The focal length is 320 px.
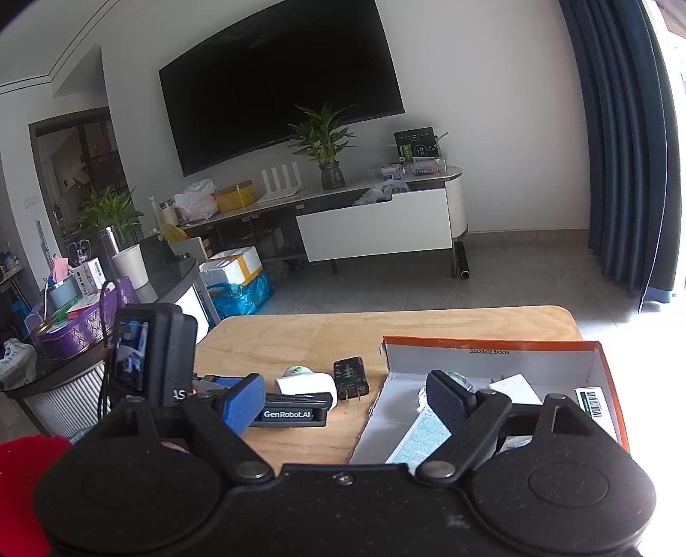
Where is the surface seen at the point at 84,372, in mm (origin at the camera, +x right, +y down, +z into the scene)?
(-521, 142, 469)

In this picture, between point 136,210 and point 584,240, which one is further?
point 136,210

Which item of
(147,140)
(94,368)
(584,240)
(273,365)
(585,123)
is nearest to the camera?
(273,365)

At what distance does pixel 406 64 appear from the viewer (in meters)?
1.129

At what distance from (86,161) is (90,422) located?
140.54 inches

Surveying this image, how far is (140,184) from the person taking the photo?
1860 millimetres

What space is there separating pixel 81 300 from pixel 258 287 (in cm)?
91.6

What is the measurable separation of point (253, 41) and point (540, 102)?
4.614 feet

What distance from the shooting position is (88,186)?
2.578m

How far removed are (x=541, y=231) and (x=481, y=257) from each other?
0.366 m

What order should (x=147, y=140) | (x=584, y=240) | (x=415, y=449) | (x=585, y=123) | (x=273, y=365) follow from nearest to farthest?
1. (x=415, y=449)
2. (x=273, y=365)
3. (x=585, y=123)
4. (x=584, y=240)
5. (x=147, y=140)

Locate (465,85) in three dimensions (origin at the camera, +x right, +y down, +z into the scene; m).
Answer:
(0.530, -0.957, 1.103)

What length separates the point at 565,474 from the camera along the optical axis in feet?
0.153

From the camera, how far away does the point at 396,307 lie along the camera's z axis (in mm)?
1202

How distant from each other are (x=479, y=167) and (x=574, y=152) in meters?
0.492

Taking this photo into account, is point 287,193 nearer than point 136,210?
Yes

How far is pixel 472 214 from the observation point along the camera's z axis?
1424 mm

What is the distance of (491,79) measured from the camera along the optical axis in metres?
1.043

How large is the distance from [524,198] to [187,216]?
1.670 meters

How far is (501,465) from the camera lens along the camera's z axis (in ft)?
0.179

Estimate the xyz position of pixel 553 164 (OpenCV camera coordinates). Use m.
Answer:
(0.958, -0.633, 1.146)

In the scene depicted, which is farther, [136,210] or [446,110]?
[136,210]

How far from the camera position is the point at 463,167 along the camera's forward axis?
4.317ft
